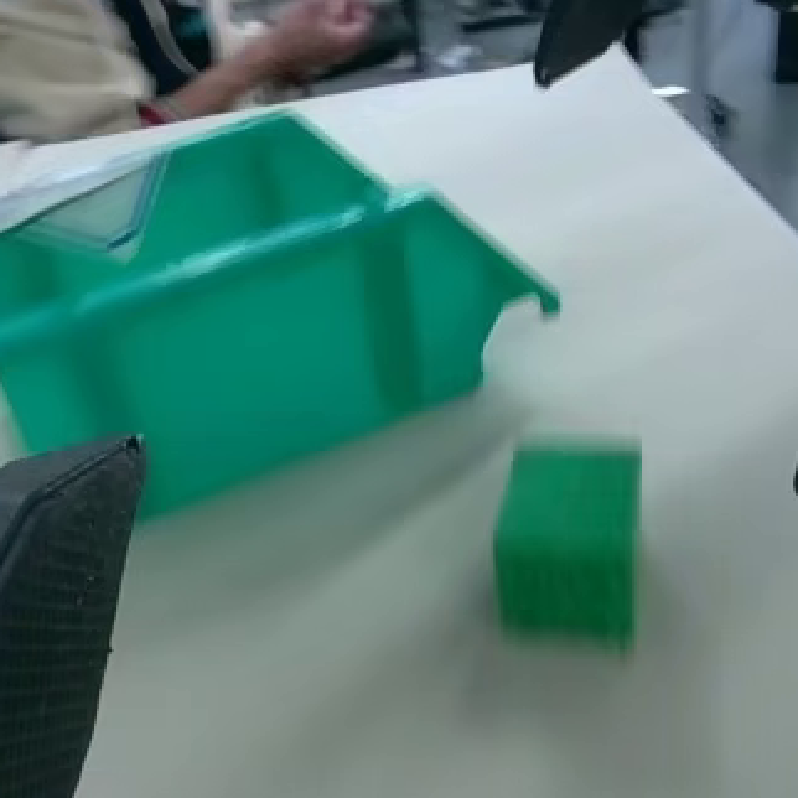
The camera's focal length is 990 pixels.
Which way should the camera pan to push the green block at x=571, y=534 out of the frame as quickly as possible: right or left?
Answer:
left
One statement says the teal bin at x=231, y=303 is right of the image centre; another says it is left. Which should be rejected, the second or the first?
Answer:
the first
